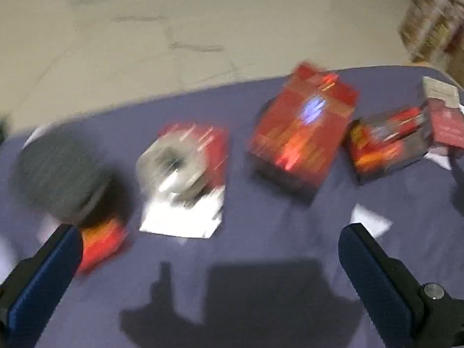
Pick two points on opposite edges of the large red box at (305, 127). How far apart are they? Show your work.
True span ≈ 5.6 cm
Opposite edges: (266, 110), (341, 143)
Span in pixels = √((341 − 266)² + (143 − 110)²) = 82 px
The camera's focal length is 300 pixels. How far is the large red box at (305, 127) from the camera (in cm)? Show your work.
Depth = focal length × true span / span in pixels = 300 × 5.6 / 82 = 20.5 cm
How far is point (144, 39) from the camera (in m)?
1.019
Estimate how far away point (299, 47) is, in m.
1.033
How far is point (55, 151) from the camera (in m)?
0.188
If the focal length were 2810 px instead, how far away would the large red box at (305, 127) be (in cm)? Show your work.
Depth = focal length × true span / span in pixels = 2810 × 5.6 / 82 = 191.9 cm
